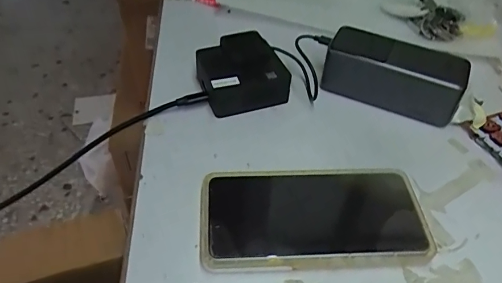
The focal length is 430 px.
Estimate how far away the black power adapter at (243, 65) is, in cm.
42.4
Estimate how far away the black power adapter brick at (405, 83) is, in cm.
42.5
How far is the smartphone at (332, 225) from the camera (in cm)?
32.7
